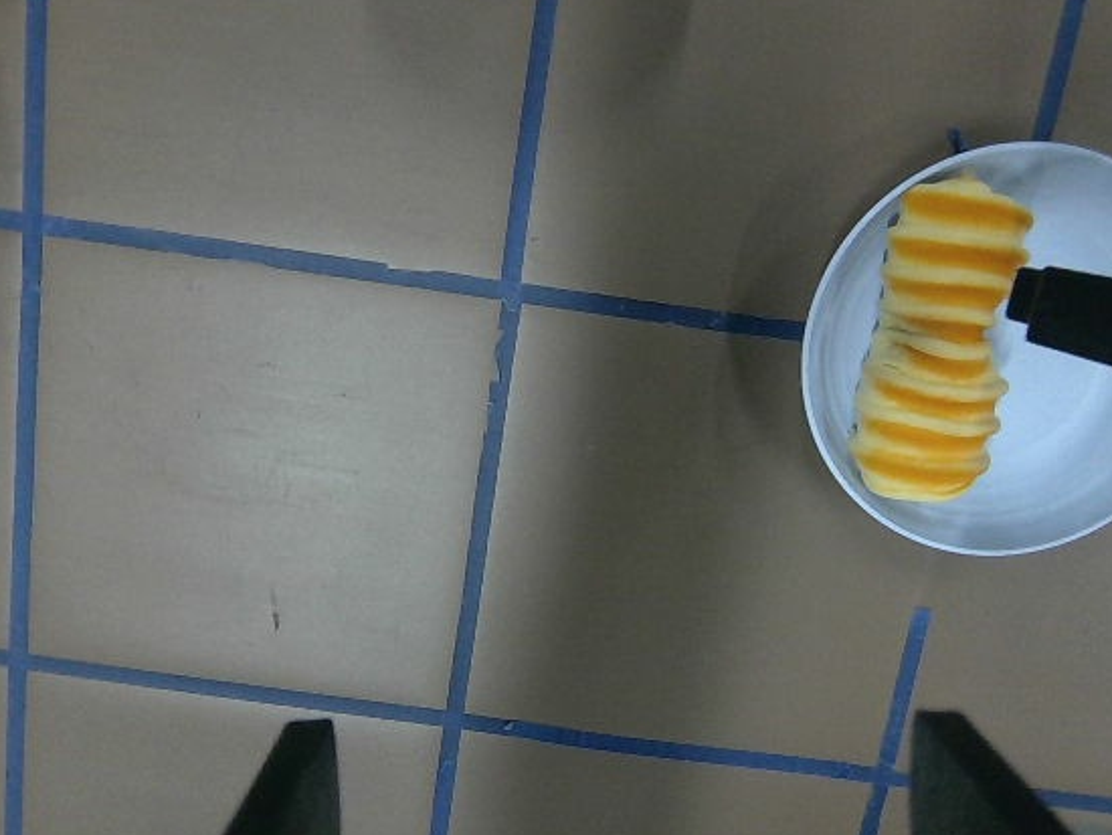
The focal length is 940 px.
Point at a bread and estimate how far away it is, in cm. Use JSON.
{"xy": [933, 344], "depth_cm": 42.1}
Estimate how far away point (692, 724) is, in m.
0.514
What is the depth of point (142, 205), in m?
0.459
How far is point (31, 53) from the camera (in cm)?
44.4
